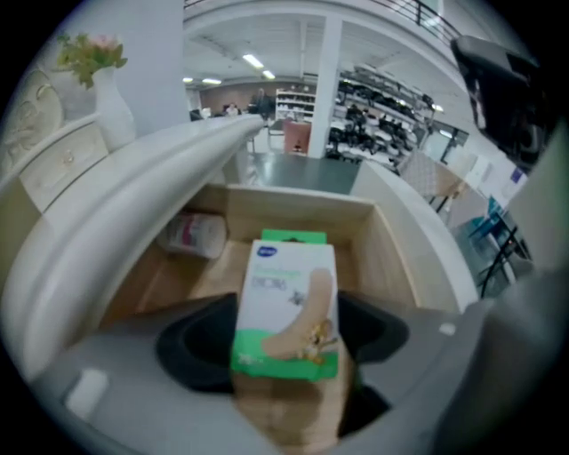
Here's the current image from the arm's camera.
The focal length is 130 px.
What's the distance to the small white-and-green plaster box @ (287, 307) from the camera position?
7.8 cm
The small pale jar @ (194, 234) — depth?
12.8 cm
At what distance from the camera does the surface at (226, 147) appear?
9.1 cm
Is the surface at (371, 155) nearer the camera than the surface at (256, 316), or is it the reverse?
the surface at (256, 316)
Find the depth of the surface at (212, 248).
14.3 cm
